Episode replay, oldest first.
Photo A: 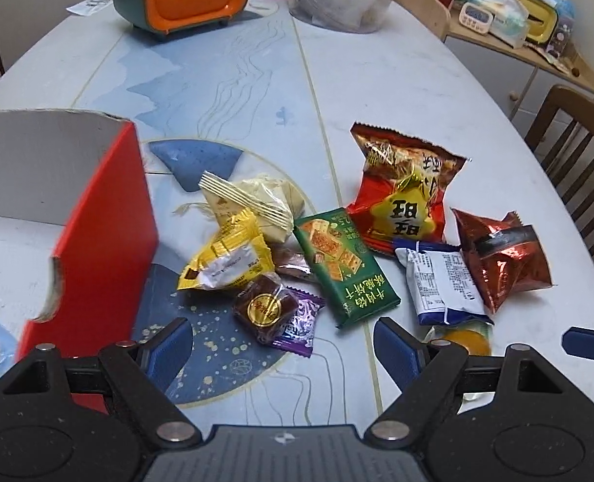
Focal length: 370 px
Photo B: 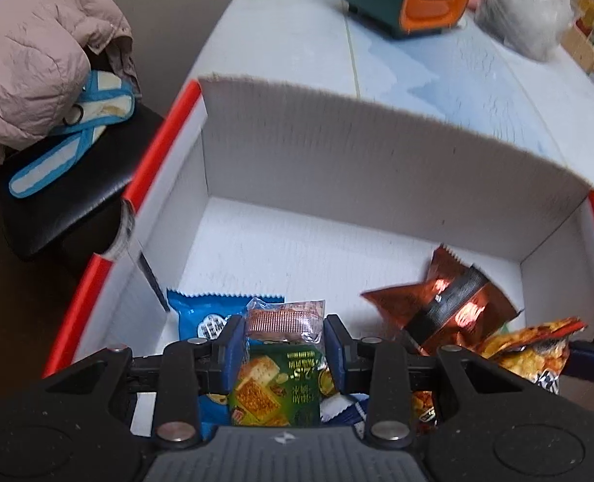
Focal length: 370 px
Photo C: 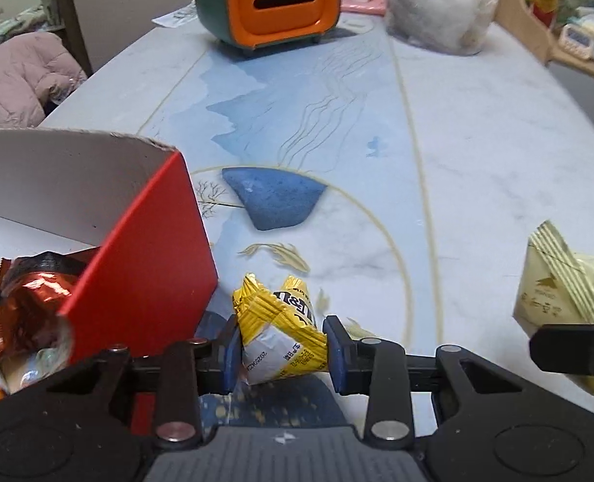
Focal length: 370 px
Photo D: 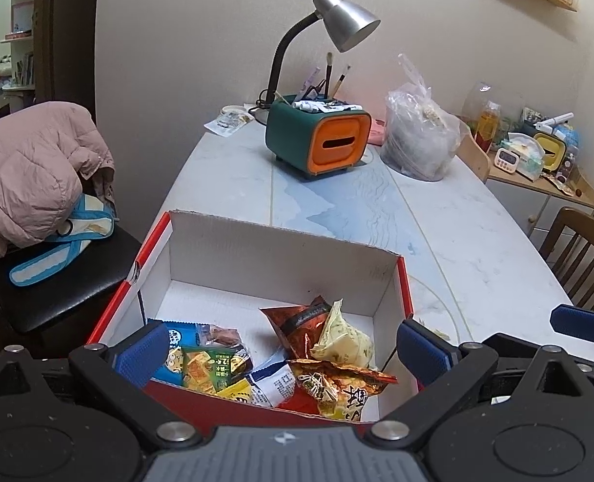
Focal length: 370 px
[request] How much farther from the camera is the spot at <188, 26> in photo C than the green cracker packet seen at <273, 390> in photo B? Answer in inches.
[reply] 16.6 inches
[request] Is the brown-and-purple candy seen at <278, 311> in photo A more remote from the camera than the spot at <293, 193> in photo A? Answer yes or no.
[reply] no
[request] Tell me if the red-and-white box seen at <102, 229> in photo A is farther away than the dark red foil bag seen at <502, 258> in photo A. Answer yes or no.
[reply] no
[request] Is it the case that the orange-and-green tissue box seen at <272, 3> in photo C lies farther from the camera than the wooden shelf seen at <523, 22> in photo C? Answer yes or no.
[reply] no
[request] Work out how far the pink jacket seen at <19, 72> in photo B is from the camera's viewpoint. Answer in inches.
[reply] around 19.1 inches
